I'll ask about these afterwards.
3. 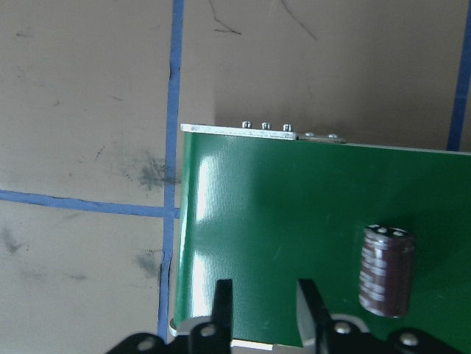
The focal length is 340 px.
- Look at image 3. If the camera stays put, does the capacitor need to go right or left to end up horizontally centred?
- left
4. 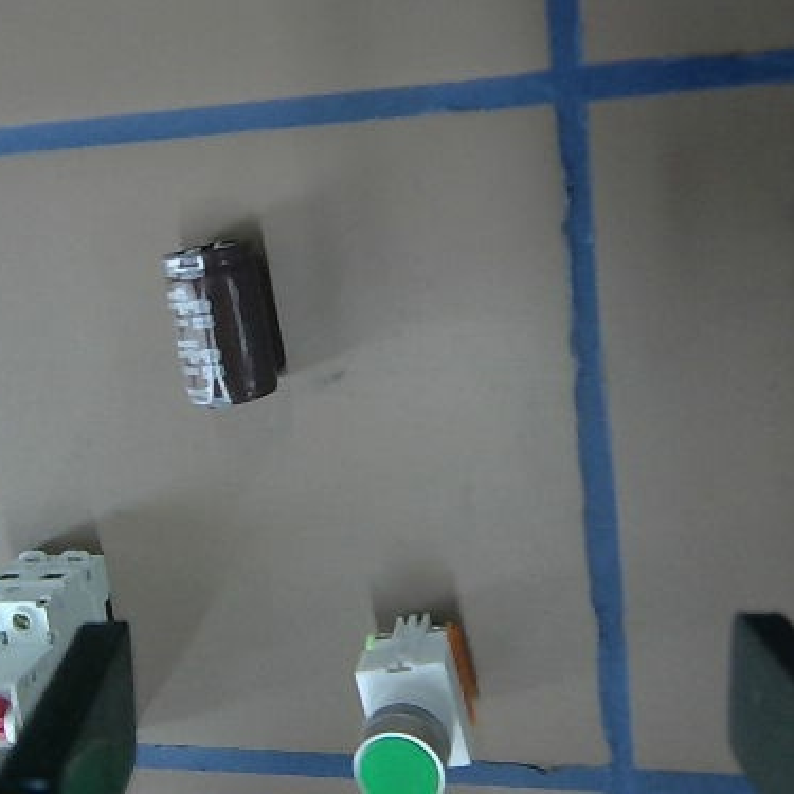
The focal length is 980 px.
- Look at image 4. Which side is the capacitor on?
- left
